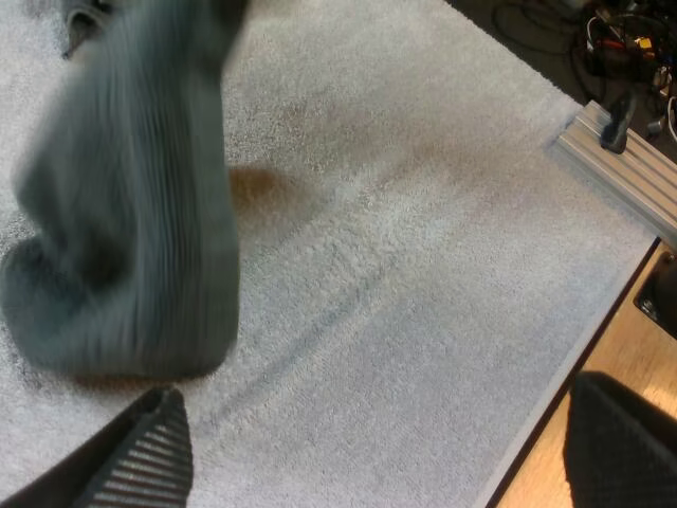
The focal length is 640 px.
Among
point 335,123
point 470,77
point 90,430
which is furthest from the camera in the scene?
point 470,77

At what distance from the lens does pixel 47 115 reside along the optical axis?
0.45 metres

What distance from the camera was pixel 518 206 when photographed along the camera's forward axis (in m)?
0.54

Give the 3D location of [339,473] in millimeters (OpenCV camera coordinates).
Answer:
(-7, 123, 382)

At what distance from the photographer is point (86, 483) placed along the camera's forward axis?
0.07m

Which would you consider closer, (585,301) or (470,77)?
(585,301)

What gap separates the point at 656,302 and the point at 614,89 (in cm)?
77.0

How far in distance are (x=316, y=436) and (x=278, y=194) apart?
17.8 centimetres

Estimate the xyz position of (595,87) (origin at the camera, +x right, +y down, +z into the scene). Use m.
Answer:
(0.433, -0.317, 1.155)

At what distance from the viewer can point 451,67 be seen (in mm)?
600

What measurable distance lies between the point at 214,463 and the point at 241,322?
3.50 inches

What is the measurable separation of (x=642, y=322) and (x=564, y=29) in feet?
2.89

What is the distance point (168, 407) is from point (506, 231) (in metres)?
0.45

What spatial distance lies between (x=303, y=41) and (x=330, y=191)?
6.18 inches

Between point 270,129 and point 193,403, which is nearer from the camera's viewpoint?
point 193,403

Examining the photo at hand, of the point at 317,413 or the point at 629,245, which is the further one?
the point at 629,245

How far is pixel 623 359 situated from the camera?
48.8 cm

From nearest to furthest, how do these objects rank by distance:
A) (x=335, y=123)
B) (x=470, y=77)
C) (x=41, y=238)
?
(x=41, y=238) → (x=335, y=123) → (x=470, y=77)

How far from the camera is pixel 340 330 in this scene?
1.407 feet

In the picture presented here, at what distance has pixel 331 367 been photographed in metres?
0.41

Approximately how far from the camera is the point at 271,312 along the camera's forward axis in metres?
0.42

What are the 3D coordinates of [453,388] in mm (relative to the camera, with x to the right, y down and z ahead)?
(68, 83, 433)

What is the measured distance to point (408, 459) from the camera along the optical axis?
39.9 centimetres
